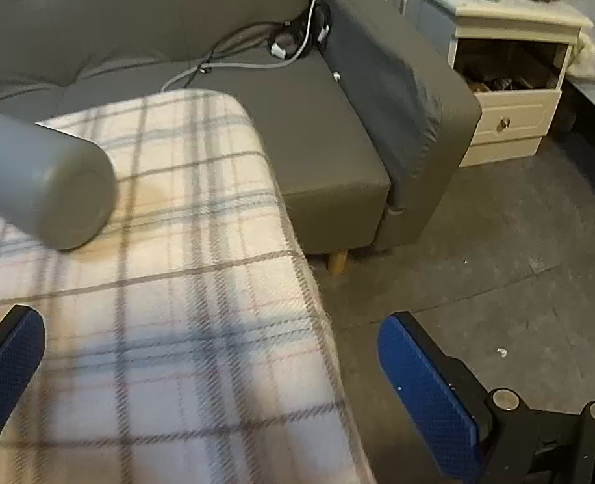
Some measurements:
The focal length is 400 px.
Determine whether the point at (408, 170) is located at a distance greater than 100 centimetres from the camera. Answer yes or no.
no
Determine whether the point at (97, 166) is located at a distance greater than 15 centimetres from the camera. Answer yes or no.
yes
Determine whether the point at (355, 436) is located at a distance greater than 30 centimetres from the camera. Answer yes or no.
no
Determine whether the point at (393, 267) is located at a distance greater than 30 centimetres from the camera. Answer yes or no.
yes
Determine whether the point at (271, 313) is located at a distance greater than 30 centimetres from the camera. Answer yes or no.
no
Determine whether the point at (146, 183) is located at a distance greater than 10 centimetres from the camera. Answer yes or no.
yes
